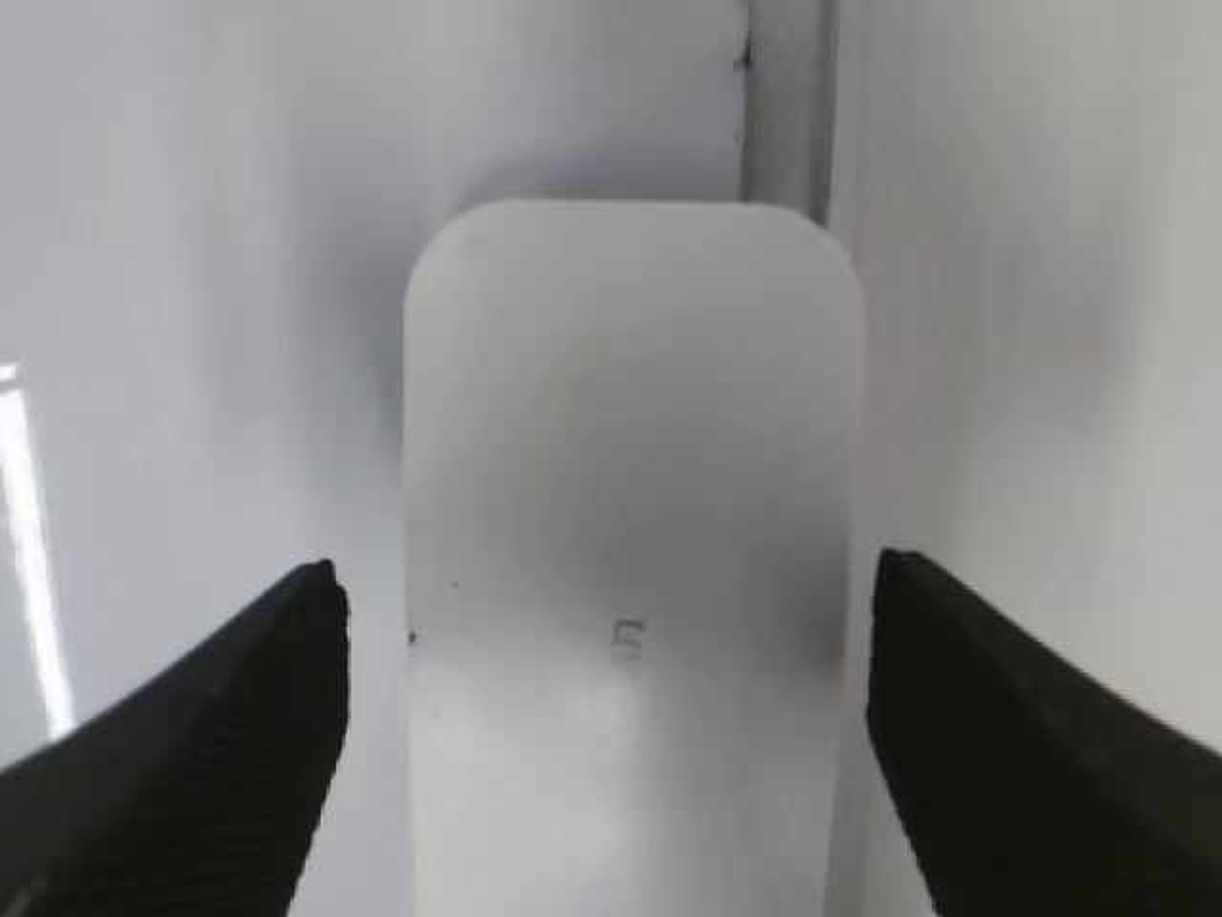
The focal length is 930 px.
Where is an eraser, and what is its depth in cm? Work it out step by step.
Location: (631, 575)
Edge pixels: (407, 557), (848, 557)
Apparent size = 848 - 407 = 441 px
Physical size ≈ 6.2 cm
Distance = focal length * physical size / apparent size = 930 * 6.2 / 441 = 13.1 cm
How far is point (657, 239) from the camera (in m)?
0.123
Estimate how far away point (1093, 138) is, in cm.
15.4
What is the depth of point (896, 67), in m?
0.152
